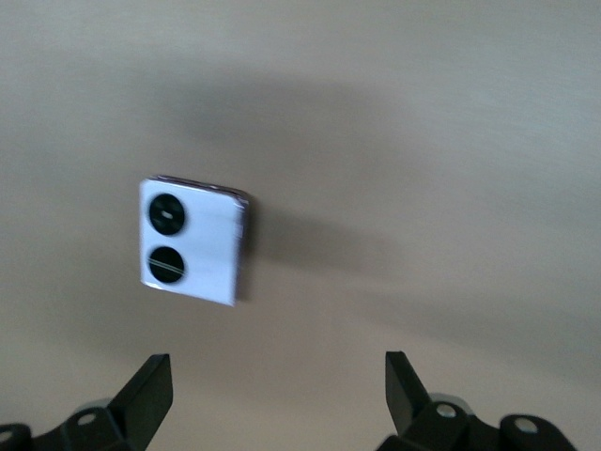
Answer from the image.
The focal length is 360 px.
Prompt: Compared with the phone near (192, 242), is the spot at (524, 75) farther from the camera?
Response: no

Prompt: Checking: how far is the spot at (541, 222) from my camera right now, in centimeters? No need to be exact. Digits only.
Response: 22

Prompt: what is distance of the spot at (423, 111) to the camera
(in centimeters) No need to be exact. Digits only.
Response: 22

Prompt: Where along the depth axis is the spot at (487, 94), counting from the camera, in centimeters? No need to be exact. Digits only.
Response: 21

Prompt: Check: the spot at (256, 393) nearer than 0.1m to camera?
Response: no

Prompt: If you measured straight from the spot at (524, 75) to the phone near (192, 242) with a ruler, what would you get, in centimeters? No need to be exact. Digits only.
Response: 23

